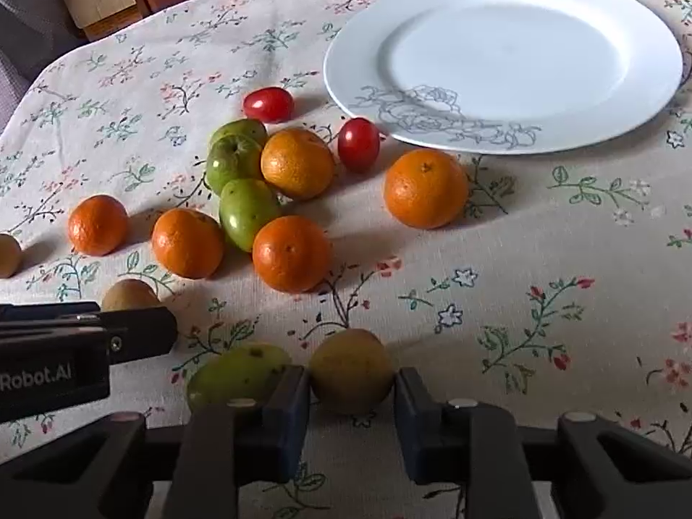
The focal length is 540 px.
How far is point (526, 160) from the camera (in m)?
0.235
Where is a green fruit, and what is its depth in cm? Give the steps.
Pixel: (250, 205)
Edges: (225, 233), (266, 183)
Size in pixels = sqrt((266 - 225)**2 + (233 - 183)**2) = 65 px
Physical size ~ 2.8 cm
Distance from the camera = focal length * physical size / size in pixels = 540 * 2.8 / 65 = 23.3 cm
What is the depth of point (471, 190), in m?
0.231
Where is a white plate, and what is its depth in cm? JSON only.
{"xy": [504, 61], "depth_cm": 28.4}
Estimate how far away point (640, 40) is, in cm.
26.3
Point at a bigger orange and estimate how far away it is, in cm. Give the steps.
Pixel: (294, 156)
Edges: (266, 142), (329, 184)
Size in pixels = sqrt((329 - 266)**2 + (184 - 142)**2) = 76 px
Physical size ~ 3.5 cm
Distance from the camera = focal length * physical size / size in pixels = 540 * 3.5 / 76 = 24.9 cm
